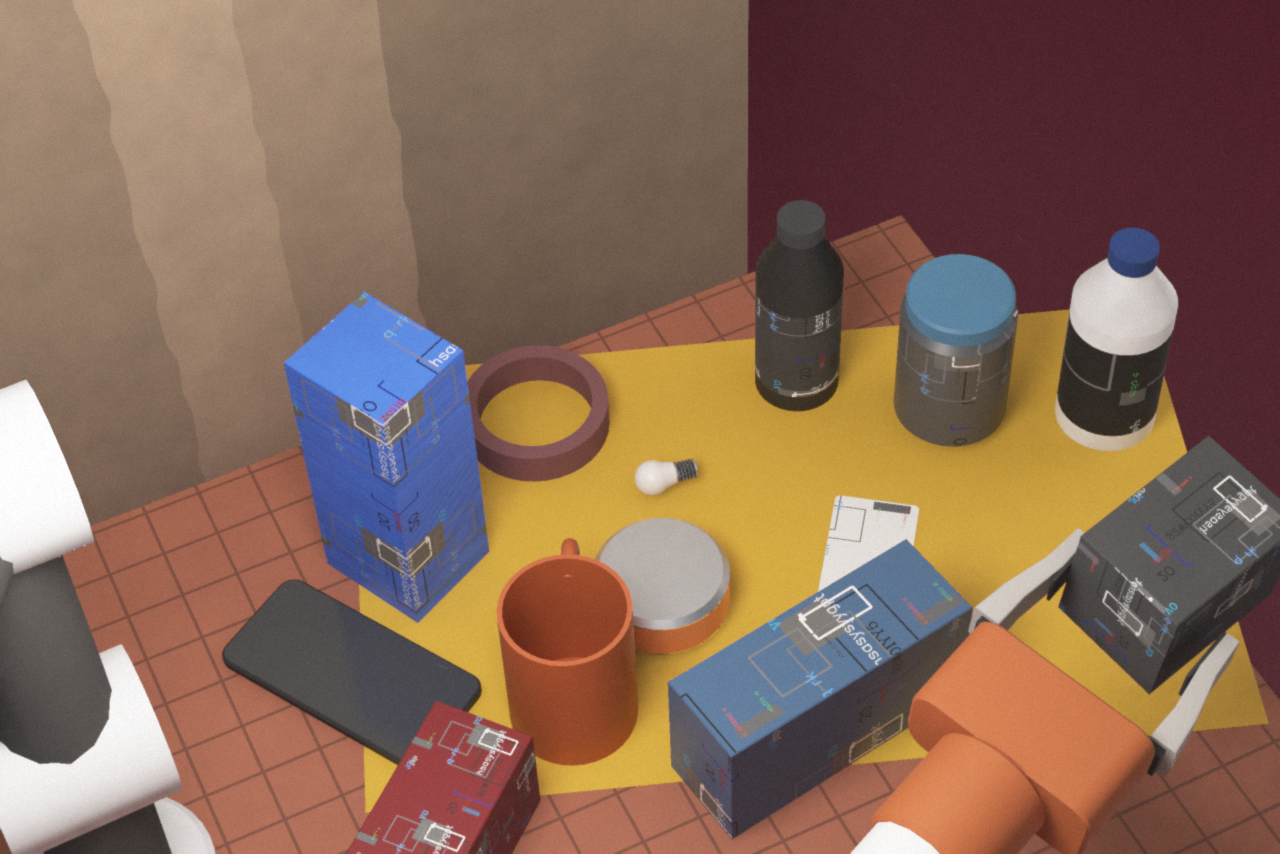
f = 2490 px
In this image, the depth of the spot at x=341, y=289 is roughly 6 ft.
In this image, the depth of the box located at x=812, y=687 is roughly 5 ft.
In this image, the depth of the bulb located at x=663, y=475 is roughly 5 ft.
